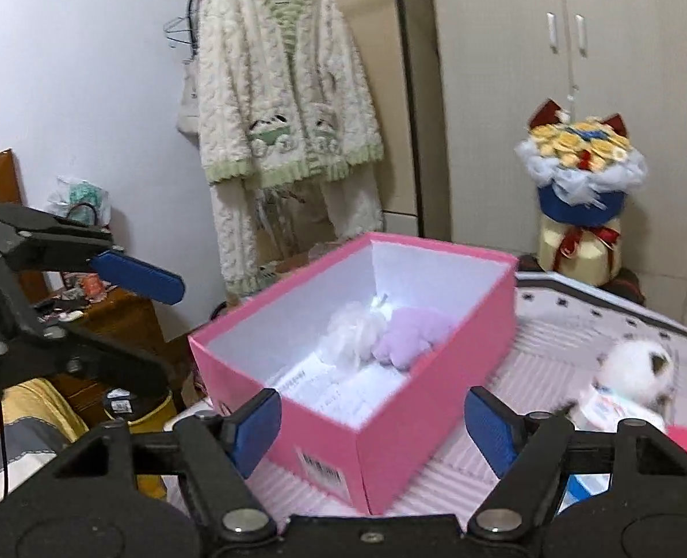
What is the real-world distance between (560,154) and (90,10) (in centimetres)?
160.7

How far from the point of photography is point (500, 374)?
1.448 ft

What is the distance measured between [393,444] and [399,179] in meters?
1.21

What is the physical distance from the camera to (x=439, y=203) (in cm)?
142.7

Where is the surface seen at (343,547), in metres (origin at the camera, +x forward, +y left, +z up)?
(0.050, 0.000, -0.036)

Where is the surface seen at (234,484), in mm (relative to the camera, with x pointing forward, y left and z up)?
(66, 19, -35)

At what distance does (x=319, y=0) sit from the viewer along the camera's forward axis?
110.9cm

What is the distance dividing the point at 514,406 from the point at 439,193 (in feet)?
3.64

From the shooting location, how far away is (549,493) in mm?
60

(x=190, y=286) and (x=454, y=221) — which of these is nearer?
(x=454, y=221)

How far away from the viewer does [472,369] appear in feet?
1.26

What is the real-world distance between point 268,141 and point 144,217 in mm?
724

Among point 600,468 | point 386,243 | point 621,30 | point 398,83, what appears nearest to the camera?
point 600,468

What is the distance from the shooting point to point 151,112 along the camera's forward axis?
144.6cm

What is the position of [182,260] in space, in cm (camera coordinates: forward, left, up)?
(169.8, 67.1, 8.2)

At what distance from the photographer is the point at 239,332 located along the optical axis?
425mm

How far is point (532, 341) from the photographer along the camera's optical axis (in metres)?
0.48

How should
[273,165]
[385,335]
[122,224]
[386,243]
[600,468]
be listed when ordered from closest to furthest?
[600,468], [385,335], [386,243], [273,165], [122,224]

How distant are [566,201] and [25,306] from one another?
82.5 cm

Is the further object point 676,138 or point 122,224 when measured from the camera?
point 122,224

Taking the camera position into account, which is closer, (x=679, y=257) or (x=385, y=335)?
(x=385, y=335)

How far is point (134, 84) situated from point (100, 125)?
7.95 inches

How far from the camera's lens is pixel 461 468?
0.34 m
